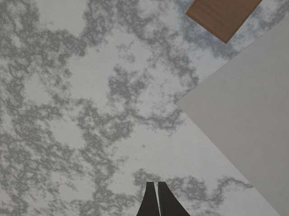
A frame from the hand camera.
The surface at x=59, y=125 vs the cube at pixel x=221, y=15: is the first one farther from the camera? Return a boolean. true
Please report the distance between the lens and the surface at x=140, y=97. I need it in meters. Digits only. 0.177
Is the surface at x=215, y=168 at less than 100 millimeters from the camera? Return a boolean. false
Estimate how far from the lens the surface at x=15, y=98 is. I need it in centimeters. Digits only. 19.6
